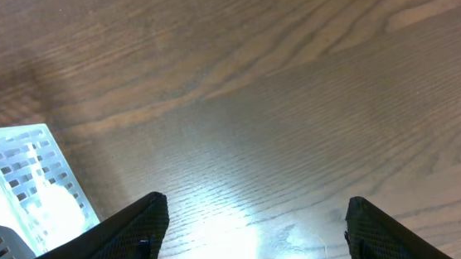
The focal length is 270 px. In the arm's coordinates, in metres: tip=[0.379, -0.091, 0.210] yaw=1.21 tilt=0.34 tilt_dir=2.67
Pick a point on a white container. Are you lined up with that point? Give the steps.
White container: at (41, 205)
Where the gripper would land: (248, 130)
Gap right in the picture ~ -0.201 m
Gap up in the picture ~ -0.065 m
Picture right, in the arm's axes = (cos(yaw), sin(yaw)) = (cos(1.21), sin(1.21)) = (0.353, 0.936)
Picture up, in the arm's axes = (-sin(yaw), cos(yaw)) = (-0.936, 0.353)
Move = gap right * picture right + gap up * picture up = -0.201 * (0.353, 0.936) + (-0.065) * (-0.936, 0.353) = (-0.010, -0.211) m
Goal = tip + move = (0.379, -0.091) + (-0.010, -0.211) = (0.369, -0.302) m
Distance to move = sqrt((-0.010)**2 + (-0.211)**2) = 0.211 m
Lined up (within 0.02 m)? 0.211 >= 0.02, so no
